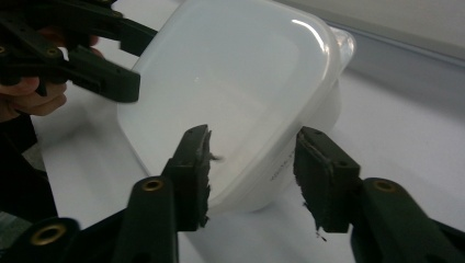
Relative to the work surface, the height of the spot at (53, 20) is 9.7 cm.
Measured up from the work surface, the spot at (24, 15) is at 10.7 cm.
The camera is 16.1 cm above the work surface.
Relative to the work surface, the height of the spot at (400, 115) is 0.0 cm.
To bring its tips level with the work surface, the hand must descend 6.3 cm.
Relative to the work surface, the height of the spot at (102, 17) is 8.7 cm.
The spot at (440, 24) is 1.5 cm above the work surface.
